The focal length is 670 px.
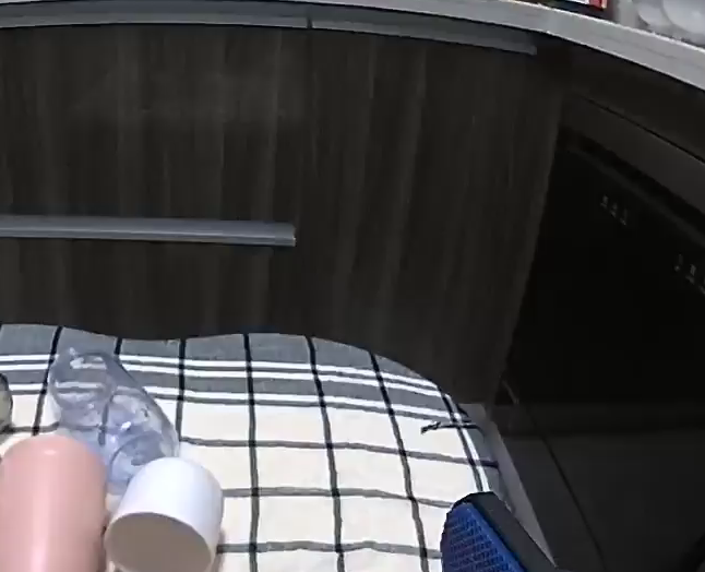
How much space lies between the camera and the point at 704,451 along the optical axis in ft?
2.15

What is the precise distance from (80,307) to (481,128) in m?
0.72

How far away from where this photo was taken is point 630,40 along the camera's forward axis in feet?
2.47

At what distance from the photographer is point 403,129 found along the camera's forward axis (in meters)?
1.02

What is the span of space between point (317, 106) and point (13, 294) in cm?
59.4

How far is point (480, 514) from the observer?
0.360 ft

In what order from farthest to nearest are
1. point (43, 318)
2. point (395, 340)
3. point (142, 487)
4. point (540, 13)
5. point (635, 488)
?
point (395, 340) > point (43, 318) > point (540, 13) > point (635, 488) > point (142, 487)

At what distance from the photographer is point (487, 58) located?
3.244 ft

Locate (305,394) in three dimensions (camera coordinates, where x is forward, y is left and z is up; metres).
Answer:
(0.594, 0.041, -0.096)

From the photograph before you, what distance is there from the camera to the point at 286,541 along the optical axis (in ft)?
1.44

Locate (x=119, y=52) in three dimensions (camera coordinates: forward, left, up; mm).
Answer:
(896, 322, 343)

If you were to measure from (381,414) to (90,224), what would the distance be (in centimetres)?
64.4

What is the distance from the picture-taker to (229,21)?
905 mm

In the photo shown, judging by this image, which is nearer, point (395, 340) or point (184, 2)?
point (184, 2)

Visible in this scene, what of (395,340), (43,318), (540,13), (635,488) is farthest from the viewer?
(395,340)

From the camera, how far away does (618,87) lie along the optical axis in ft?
2.77

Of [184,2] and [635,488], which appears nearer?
[635,488]

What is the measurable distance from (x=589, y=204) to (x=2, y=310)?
3.163ft

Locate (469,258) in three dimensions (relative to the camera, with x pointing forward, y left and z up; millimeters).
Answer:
(1137, -201, 47)

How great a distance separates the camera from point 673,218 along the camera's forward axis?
0.73 m

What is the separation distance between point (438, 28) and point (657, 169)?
389mm

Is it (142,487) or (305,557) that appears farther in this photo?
(305,557)

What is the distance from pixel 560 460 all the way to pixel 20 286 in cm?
92.3
